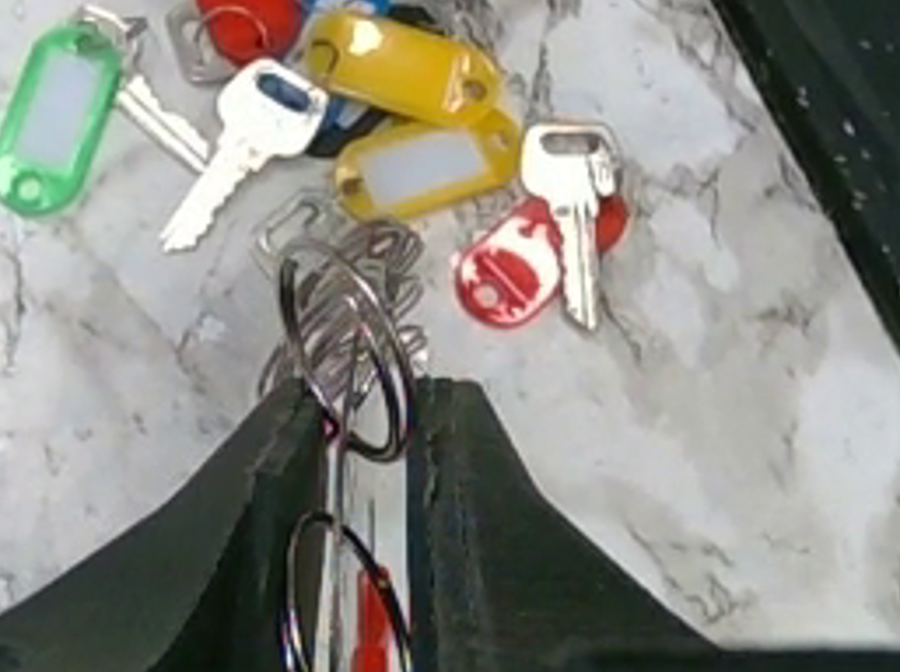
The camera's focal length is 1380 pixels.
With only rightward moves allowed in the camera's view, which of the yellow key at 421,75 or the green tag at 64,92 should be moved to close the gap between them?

the green tag

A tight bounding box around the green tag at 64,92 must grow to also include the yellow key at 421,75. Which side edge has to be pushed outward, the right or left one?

right

